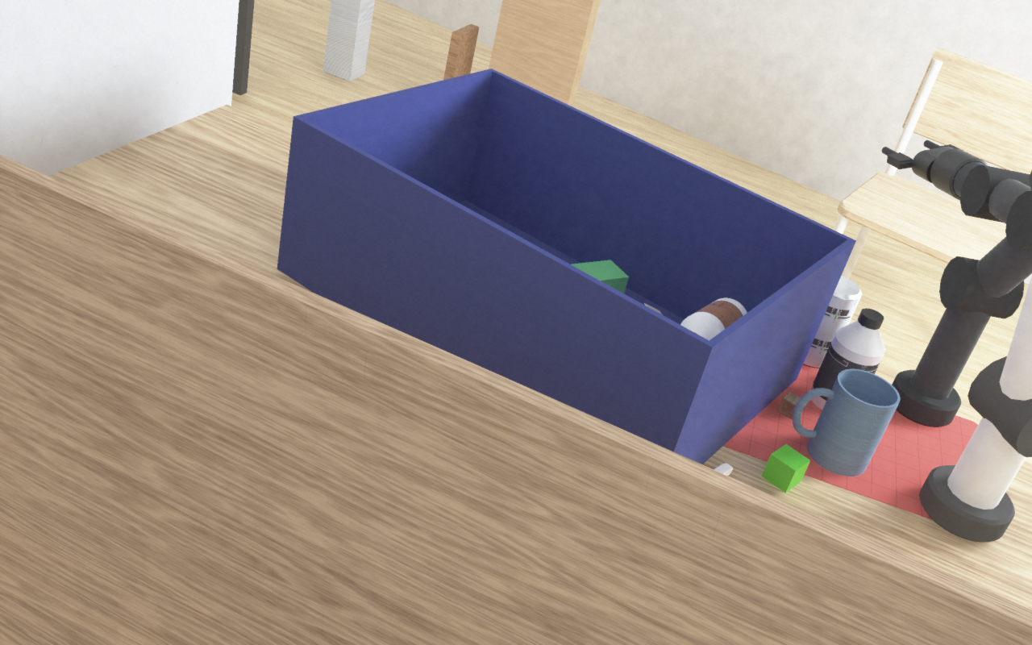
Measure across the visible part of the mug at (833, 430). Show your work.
Real size: about 12.7 cm
Endpoints: (817, 463), (864, 371)
Size in pixels = sqrt((864 - 817)^2 + (463 - 371)^2) = 103 px
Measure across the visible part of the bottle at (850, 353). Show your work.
Real size: about 6.5 cm
Endpoints: (829, 344), (877, 366)
Size in pixels = sqrt((877 - 829)^2 + (366 - 344)^2) = 53 px
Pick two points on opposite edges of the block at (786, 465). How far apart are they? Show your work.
Real size: about 4.6 cm
Endpoints: (774, 484), (796, 451)
Size in pixels = sqrt((796 - 774)^2 + (484 - 451)^2) = 40 px
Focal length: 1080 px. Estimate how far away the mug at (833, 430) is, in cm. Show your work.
Depth = focal length * real size / size in pixels = 1080 * 12.7 / 103 = 133.2 cm
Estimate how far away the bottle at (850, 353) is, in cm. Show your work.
Depth = focal length * real size / size in pixels = 1080 * 6.5 / 53 = 132.5 cm
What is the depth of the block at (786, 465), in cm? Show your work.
Depth = focal length * real size / size in pixels = 1080 * 4.6 / 40 = 124.2 cm
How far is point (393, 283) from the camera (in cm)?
131.0
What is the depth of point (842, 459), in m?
1.30
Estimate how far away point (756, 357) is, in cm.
123.4
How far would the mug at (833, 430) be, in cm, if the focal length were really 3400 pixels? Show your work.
Depth = focal length * real size / size in pixels = 3400 * 12.7 / 103 = 419.2 cm
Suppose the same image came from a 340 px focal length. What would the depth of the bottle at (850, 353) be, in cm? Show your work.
Depth = focal length * real size / size in pixels = 340 * 6.5 / 53 = 41.7 cm
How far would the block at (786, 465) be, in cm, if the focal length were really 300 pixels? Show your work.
Depth = focal length * real size / size in pixels = 300 * 4.6 / 40 = 34.5 cm
